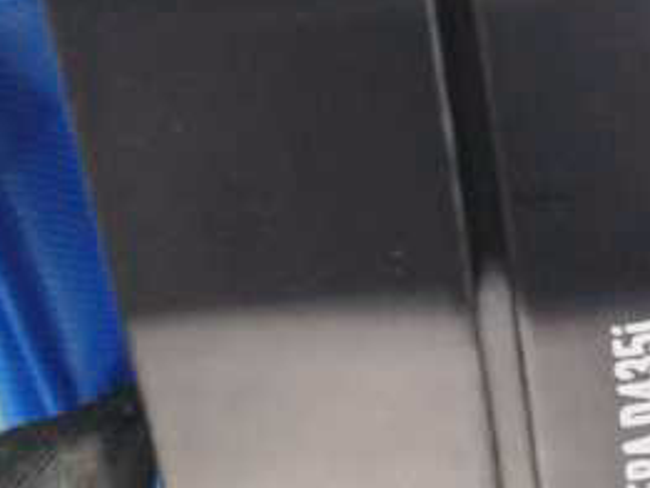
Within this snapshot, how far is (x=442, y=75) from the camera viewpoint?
0.128 metres

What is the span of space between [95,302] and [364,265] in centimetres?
10.7

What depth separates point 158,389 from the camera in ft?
0.459

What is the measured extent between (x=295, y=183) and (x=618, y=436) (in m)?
0.038

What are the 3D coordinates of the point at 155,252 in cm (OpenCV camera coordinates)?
(-1.4, 0.1, 13.5)

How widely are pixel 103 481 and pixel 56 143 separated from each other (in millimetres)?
83

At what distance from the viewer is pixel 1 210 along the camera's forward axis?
221mm

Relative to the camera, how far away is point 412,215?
0.436ft

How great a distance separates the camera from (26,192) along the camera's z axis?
22.3 centimetres

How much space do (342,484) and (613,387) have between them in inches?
1.03

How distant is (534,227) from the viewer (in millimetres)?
134

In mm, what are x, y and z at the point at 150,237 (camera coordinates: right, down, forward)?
(-15, 0, 134)

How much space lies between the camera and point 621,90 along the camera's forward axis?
0.422ft

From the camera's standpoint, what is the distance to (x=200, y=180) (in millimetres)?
132

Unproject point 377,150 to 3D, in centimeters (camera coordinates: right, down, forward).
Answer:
(0.4, -0.8, 13.1)

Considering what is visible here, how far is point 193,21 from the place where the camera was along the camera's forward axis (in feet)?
0.414

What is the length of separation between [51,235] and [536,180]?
0.111 metres
